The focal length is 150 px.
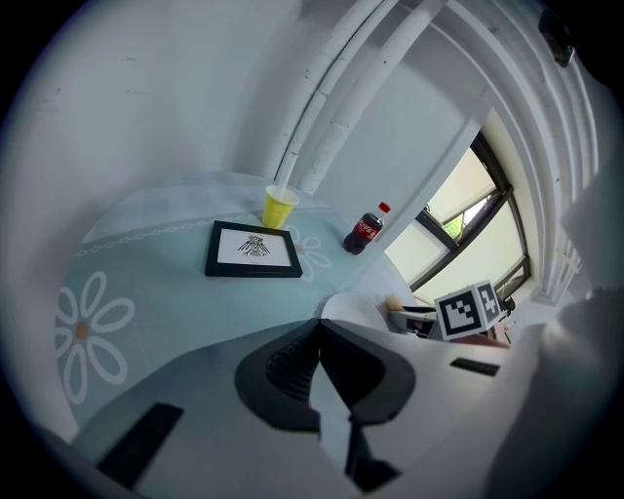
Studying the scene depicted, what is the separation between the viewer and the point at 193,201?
25.5 cm

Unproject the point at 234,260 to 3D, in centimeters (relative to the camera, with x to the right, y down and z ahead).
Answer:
(-11.9, 1.9, 20.5)

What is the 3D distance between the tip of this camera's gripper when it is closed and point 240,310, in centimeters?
12.3

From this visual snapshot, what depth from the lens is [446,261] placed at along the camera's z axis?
4.069ft

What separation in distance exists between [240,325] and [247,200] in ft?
0.991

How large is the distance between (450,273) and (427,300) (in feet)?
1.785

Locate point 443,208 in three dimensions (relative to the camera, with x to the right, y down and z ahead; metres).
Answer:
(1.349, -0.421, 1.228)

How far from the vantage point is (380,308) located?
0.300 m

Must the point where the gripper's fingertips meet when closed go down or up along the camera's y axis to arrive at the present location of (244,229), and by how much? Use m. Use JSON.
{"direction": "up", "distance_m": 0.088}

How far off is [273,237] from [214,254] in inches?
4.62

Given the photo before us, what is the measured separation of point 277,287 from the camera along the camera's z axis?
0.224m

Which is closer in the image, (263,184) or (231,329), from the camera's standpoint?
(231,329)

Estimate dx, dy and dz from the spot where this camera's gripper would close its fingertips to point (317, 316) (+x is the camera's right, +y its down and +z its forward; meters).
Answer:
(-0.003, 0.054, 0.109)

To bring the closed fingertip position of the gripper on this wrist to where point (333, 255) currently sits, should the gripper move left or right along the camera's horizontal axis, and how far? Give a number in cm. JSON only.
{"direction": "right", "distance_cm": 4.1}

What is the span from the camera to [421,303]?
65.38 inches

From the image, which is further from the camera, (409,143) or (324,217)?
(409,143)

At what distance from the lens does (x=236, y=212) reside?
0.976 feet

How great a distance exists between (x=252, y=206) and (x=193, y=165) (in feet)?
1.410

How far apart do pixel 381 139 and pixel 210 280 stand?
0.866m

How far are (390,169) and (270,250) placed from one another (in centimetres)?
76.9

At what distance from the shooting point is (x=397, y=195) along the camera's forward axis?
754mm

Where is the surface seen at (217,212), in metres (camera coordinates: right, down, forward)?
(-0.198, -0.073, 0.269)

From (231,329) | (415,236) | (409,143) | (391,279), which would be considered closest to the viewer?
(231,329)

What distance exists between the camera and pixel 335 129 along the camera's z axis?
1.448ft

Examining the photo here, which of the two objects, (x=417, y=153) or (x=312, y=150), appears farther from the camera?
(x=417, y=153)

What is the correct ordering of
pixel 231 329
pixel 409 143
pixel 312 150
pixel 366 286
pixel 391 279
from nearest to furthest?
pixel 231 329
pixel 366 286
pixel 391 279
pixel 312 150
pixel 409 143

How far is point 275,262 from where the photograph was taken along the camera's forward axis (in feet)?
0.797
